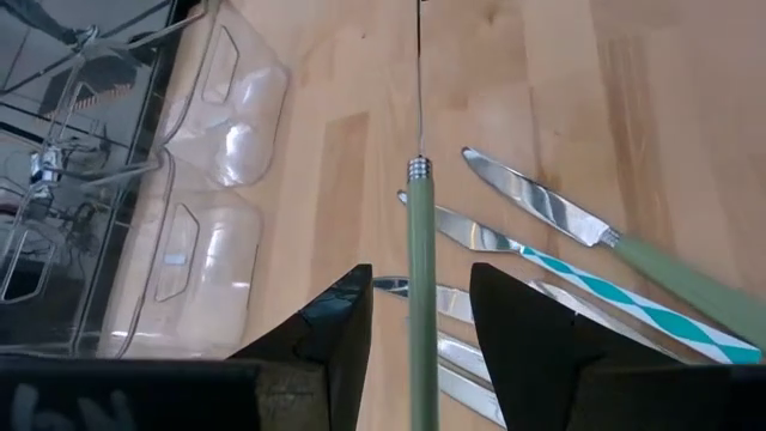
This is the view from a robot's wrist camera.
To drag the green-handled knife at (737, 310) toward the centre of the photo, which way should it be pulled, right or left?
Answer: Left.
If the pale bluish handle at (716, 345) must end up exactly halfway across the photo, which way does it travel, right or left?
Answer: Left.
